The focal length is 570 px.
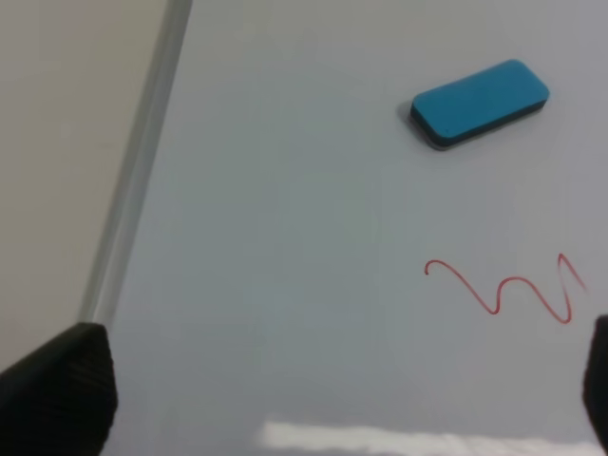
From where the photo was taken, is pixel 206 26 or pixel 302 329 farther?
pixel 206 26

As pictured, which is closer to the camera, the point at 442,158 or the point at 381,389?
the point at 381,389

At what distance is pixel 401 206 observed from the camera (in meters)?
0.42

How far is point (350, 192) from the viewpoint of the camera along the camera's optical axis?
42.6 cm

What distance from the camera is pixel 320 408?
0.33 m

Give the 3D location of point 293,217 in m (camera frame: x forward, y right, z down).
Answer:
(0.410, -0.012, -0.010)

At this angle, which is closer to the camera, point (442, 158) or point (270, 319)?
point (270, 319)

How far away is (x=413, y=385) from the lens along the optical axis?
1.120 feet

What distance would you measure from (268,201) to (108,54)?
0.700 ft

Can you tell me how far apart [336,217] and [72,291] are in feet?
0.59

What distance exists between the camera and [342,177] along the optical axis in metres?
0.43

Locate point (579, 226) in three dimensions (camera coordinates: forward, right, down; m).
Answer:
(0.424, 0.197, -0.004)

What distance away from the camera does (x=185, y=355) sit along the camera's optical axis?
1.121ft

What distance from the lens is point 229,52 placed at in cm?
49.7

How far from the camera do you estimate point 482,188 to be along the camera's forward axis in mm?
437

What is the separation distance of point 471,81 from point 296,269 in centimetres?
22.2

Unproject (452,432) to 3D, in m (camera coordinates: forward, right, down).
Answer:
(0.326, 0.080, 0.113)

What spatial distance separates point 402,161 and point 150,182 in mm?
190

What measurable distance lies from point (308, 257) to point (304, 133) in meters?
0.11

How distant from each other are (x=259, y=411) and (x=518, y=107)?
309 millimetres

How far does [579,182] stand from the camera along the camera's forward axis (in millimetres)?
447
